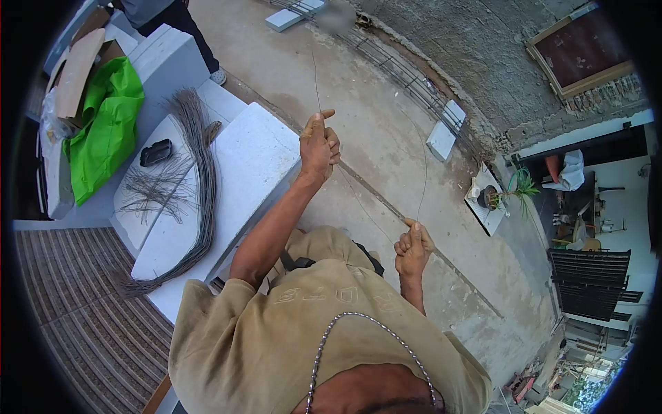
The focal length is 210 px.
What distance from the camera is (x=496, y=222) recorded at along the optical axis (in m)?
1.663

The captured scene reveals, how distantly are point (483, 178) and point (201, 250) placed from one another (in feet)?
6.718

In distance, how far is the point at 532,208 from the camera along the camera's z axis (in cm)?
167.7

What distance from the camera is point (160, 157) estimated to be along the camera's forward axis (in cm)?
38.6

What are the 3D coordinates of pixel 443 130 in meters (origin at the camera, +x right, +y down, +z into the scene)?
(0.849, -0.608, 1.517)

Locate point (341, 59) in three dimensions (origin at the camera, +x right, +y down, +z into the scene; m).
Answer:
(0.015, -1.174, 1.429)

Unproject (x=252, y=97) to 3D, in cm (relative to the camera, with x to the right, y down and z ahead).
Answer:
(-61.9, -77.0, 128.9)

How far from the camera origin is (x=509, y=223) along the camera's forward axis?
5.531ft

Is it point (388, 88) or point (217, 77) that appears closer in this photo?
point (217, 77)

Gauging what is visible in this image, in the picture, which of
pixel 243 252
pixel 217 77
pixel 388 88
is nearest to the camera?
pixel 243 252

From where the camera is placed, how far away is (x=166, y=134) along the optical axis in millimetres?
388

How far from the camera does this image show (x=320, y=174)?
0.352 metres

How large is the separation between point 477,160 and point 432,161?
1.887ft

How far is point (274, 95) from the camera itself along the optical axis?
1.334 meters

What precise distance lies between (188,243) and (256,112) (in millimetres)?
348

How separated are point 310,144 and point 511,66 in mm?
1652

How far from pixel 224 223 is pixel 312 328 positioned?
0.345 meters

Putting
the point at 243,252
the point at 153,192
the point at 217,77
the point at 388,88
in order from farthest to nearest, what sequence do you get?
the point at 388,88, the point at 217,77, the point at 153,192, the point at 243,252

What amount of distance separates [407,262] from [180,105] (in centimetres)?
65.8

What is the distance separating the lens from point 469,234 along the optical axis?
5.403ft

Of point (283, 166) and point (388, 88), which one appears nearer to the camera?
point (283, 166)

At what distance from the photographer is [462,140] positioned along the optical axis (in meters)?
1.640

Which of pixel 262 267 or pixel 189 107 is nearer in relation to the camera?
pixel 262 267
